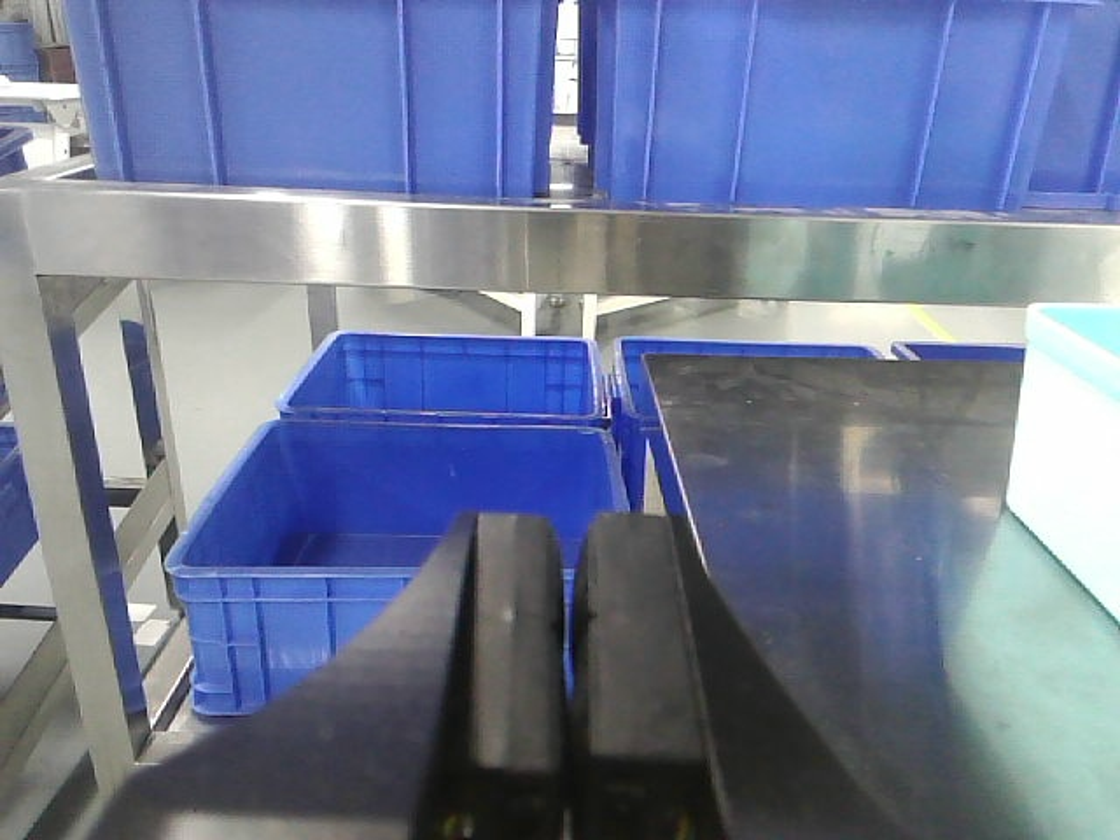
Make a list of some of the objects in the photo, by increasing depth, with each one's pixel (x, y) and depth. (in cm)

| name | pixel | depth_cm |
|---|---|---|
| stainless steel table | [951, 678] | 32.3 |
| white plastic bin | [1066, 450] | 37.6 |
| stainless steel table | [69, 237] | 59.4 |
| blue plastic crate | [433, 97] | 60.7 |
| blue plastic crate | [921, 104] | 63.0 |
| blue plastic crate | [1078, 158] | 69.5 |
| blue plastic crate | [314, 529] | 108.4 |
| blue plastic crate | [490, 380] | 130.9 |

